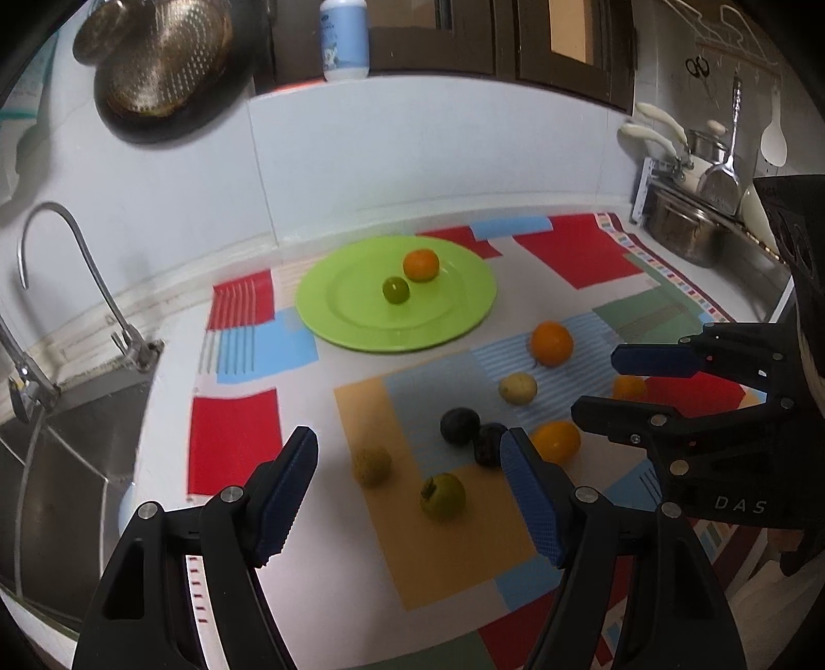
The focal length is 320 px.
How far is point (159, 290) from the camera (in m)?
0.343
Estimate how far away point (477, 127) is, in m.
0.363
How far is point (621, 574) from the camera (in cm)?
13.4
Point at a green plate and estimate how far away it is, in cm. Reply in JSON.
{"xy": [342, 303], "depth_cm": 33.9}
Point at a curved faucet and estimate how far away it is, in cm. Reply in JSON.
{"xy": [135, 350], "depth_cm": 28.7}
